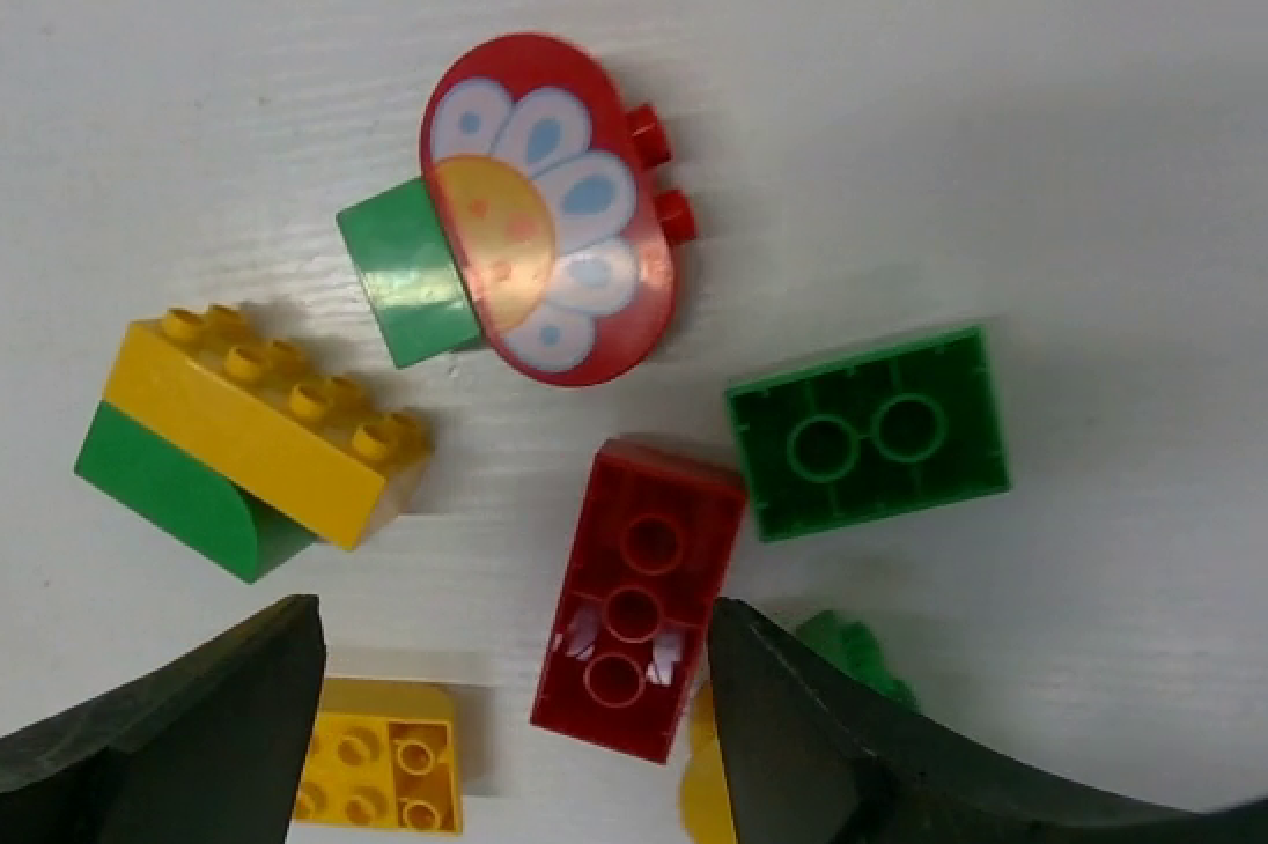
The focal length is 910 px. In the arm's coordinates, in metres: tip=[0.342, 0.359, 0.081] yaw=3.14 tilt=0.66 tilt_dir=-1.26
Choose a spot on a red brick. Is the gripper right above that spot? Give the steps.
Red brick: pixel (635, 597)
Going straight down, the gripper lands at: (568, 552)
Error right in the picture ≈ 0.013 m
Error up in the picture ≈ -0.011 m
Picture right, in the arm's axes = (cos(yaw), sin(yaw)) = (cos(3.14), sin(3.14)) = (-1.000, 0.002)
Picture up, in the arm's axes = (-sin(yaw), cos(yaw)) = (-0.002, -1.000)
Move = error right * picture right + error up * picture up = 0.013 * (-1.000, 0.002) + (-0.011) * (-0.002, -1.000) = (-0.013, 0.011) m
New position = tip + move = (0.342, 0.359) + (-0.013, 0.011) = (0.329, 0.370) m
Distance to move = sqrt((-0.013)^2 + 0.011^2) = 0.017 m
Lined up (within 0.02 m)? 0.017 < 0.02, so yes
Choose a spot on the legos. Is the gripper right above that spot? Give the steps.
Legos: pixel (262, 433)
Going straight down, the gripper lands at: (568, 552)
Error right in the picture ≈ -0.062 m
Error up in the picture ≈ 0.025 m
Picture right, in the arm's axes = (cos(yaw), sin(yaw)) = (cos(3.14), sin(3.14)) = (-1.000, 0.002)
Picture up, in the arm's axes = (-sin(yaw), cos(yaw)) = (-0.002, -1.000)
Move = error right * picture right + error up * picture up = -0.062 * (-1.000, 0.002) + 0.025 * (-0.002, -1.000) = (0.062, -0.025) m
New position = tip + move = (0.342, 0.359) + (0.062, -0.025) = (0.404, 0.334) m
Distance to move = sqrt(0.062^2 + (-0.025)^2) = 0.067 m
Lined up (within 0.02 m)? 0.067 >= 0.02, so no
